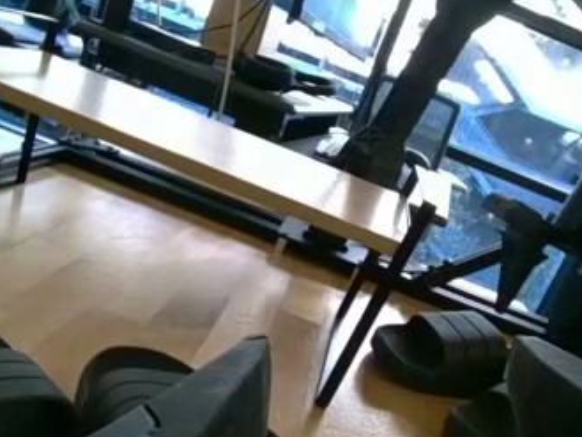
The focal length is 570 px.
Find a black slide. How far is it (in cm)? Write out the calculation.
Location: (441, 354)
Endpoints: (439, 314), (439, 395)
Size in pixels = 395 - 314 = 81 px
True size ≈ 8.1 cm
Distance = focal length * true size / size in pixels = 570 * 8.1 / 81 = 57.0 cm
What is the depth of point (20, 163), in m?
0.648
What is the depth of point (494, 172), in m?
3.597
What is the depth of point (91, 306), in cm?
45.7
